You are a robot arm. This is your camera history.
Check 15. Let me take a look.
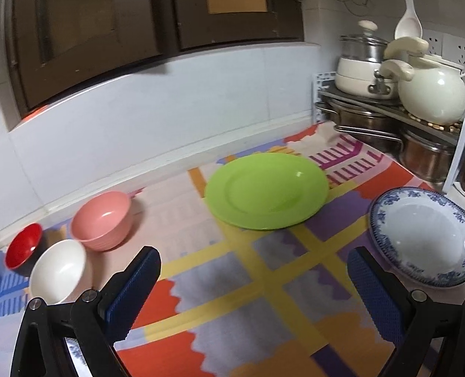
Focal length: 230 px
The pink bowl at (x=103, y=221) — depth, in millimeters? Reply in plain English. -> About 380 millimetres from the camera.
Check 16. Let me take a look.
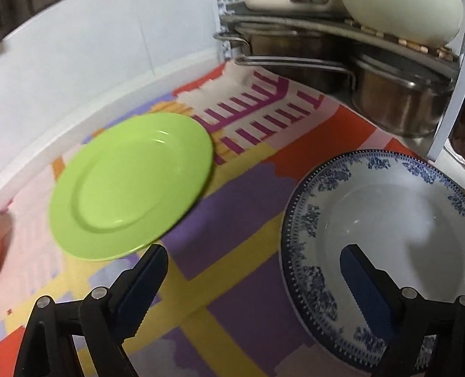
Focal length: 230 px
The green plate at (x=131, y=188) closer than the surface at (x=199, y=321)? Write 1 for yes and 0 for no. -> 0
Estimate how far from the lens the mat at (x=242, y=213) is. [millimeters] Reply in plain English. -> About 199 millimetres from the camera.
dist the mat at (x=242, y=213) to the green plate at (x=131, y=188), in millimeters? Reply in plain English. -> It's about 130 millimetres.
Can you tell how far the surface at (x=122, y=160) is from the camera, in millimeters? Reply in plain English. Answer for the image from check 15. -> Maybe 435 millimetres.
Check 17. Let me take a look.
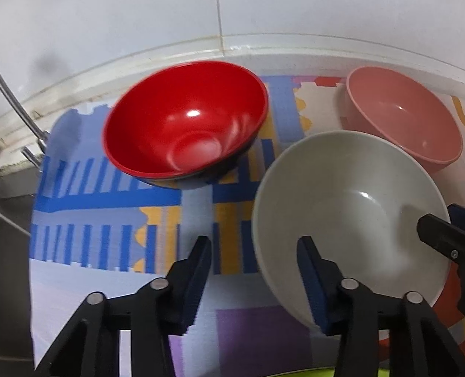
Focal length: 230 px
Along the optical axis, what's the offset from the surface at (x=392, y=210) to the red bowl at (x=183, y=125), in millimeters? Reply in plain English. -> It's 58 millimetres deeper.
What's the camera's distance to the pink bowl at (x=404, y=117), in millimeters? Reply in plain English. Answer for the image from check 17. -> The pink bowl at (x=404, y=117) sits about 184 millimetres away.
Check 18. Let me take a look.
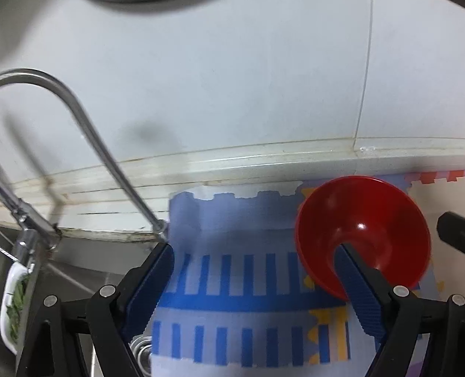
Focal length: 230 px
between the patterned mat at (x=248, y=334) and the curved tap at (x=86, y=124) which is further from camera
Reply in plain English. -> The patterned mat sits farther back.
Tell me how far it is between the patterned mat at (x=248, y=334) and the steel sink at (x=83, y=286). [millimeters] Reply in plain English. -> I get 241 millimetres.
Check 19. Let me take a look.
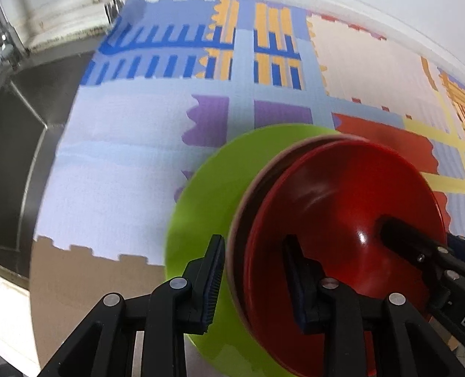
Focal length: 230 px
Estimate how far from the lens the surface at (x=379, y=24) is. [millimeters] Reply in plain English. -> The depth is 278 millimetres.
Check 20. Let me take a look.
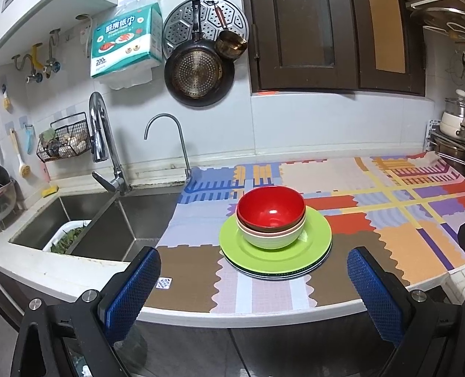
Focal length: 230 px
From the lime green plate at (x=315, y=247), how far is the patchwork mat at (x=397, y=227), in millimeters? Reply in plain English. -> I'd say 212 millimetres.
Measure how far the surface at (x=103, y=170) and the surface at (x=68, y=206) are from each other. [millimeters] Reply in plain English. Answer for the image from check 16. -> 67 millimetres or so.
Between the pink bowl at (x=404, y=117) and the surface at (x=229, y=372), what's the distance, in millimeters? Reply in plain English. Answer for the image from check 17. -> Best guess: 283 millimetres.
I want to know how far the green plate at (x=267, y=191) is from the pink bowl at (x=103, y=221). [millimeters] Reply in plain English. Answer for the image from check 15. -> My estimate is 314 millimetres.
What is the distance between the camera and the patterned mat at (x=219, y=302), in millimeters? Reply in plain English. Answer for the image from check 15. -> 253 millimetres from the camera.
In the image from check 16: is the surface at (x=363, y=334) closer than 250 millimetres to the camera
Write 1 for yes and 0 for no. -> 1
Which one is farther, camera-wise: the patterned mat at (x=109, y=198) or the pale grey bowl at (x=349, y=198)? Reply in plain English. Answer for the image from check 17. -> The patterned mat sits farther back.
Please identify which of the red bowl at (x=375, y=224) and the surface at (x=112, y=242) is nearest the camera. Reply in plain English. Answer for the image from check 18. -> That would be the red bowl at (x=375, y=224).
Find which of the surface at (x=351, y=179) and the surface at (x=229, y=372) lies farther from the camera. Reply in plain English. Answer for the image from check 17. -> The surface at (x=351, y=179) is further away.
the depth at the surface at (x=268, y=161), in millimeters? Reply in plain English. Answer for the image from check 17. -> About 193 millimetres from the camera.
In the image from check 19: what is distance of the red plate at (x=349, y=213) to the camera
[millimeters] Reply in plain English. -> Roughly 129 millimetres.
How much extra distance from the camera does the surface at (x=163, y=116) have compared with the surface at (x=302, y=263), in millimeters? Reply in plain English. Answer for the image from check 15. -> About 149 millimetres.
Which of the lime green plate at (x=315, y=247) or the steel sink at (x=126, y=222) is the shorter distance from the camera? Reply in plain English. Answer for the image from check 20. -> Closer: the lime green plate
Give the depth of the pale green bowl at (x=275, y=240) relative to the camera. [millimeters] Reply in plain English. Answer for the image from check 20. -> Depth: 365 millimetres.
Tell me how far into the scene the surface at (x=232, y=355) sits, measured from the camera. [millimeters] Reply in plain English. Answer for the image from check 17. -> The camera is 121 millimetres from the surface at (x=232, y=355).
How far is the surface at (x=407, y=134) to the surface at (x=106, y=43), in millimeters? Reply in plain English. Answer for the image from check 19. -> Close to 423 millimetres.
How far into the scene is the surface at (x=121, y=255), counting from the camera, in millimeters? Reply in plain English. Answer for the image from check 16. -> I'd say 169 millimetres.
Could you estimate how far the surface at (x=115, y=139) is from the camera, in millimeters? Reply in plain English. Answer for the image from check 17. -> I'd estimate 149 millimetres.
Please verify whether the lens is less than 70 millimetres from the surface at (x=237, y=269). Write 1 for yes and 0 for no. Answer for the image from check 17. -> 0
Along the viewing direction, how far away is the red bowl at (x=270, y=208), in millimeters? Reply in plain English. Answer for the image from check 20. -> Roughly 441 millimetres.
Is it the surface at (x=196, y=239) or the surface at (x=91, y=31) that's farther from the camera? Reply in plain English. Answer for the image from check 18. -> The surface at (x=196, y=239), it's more distant.
